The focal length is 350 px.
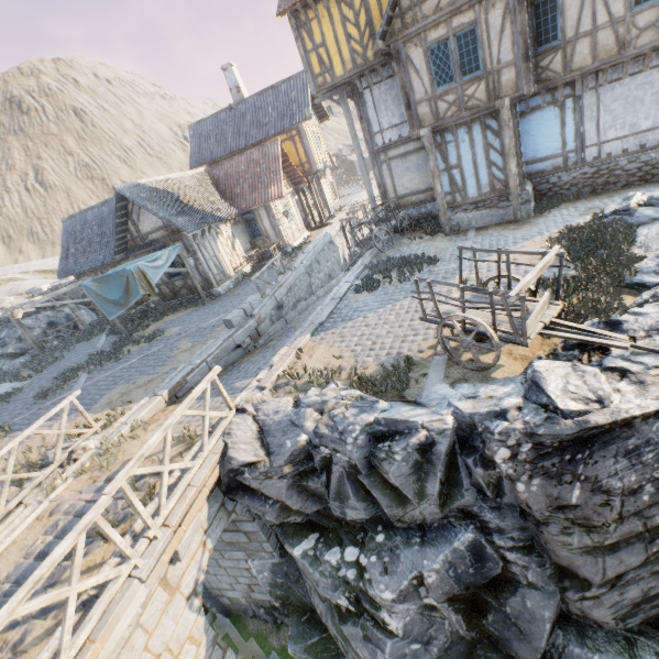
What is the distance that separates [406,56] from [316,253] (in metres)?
10.7

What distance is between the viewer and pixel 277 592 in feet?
29.4

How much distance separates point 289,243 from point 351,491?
725 inches

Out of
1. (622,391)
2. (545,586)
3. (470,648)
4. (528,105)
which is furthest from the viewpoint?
(528,105)

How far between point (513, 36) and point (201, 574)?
15947mm

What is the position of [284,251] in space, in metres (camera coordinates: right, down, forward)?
(-2.76, -4.85, 21.77)

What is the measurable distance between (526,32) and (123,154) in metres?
85.4

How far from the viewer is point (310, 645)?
7881 millimetres

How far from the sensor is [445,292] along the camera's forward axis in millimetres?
9834

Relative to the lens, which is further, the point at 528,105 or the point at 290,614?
the point at 528,105

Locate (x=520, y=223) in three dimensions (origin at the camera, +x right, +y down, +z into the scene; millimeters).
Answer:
(6999, -3862, 12606)

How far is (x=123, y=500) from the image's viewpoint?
663 cm

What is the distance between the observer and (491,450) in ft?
16.6

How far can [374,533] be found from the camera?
666cm

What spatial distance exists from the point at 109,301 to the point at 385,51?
1518 centimetres

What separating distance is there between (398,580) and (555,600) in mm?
2471

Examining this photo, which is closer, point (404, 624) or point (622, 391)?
point (622, 391)

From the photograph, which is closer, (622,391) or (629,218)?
(622,391)

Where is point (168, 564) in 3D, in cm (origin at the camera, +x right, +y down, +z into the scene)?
(-255, 375, 575)

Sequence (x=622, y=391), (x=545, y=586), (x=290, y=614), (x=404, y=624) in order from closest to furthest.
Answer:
(x=622, y=391) → (x=545, y=586) → (x=404, y=624) → (x=290, y=614)

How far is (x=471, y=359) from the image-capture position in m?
6.83

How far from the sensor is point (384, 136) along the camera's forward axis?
51.6 feet

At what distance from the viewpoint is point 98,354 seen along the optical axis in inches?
613
